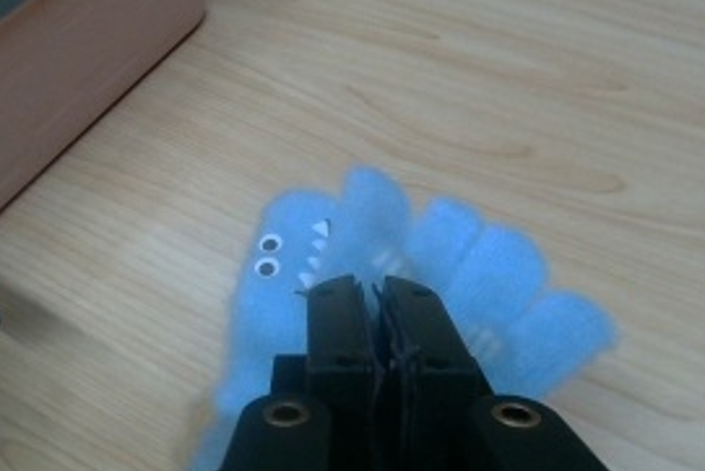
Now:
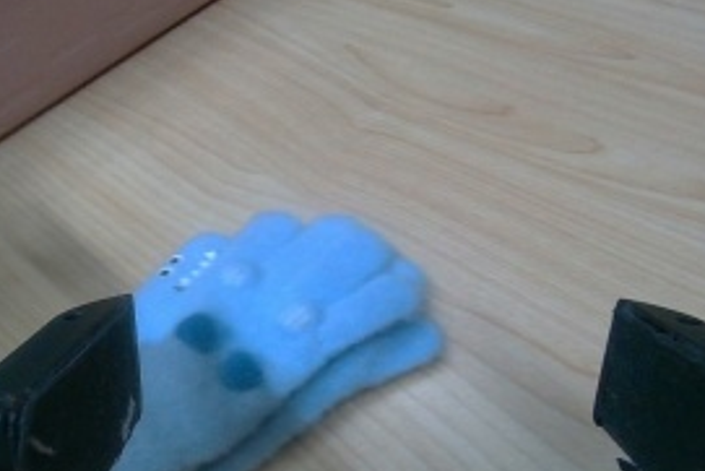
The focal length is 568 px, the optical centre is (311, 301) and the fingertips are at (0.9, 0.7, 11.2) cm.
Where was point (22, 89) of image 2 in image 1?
[6, 168]
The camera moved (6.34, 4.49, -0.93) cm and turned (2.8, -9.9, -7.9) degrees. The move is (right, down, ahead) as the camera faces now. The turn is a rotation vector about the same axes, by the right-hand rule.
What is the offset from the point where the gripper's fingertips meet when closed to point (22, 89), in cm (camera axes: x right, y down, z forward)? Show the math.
Match in image 1: (6, 168)
Lens distortion: small
With the camera's turn undone = (6, 168) rotated by (-2.8, 9.9, 7.9) degrees = (142, 174)
Shift in x = 142 − 22 = 120 px
Pixels from centre = 142 − 311 = -169 px
Depth = (focal length × move right − pixels from centre × move ahead) / shift = (568 × 6.34 − (-169) × (-0.93)) / 120 = (3601.12 − 157.17) / 120 = 3443.95 / 120 = 28.7 cm
Right of the camera ≈ -14.8 cm
Down from the camera ≈ -10.8 cm
Offset = (right, down, depth) − fingertips = (-14.8, -10.8, 28.7) − (0.9, 0.7, 11.2) = (-15.7, -11.5, 17.5) cm
Between the fingers? no
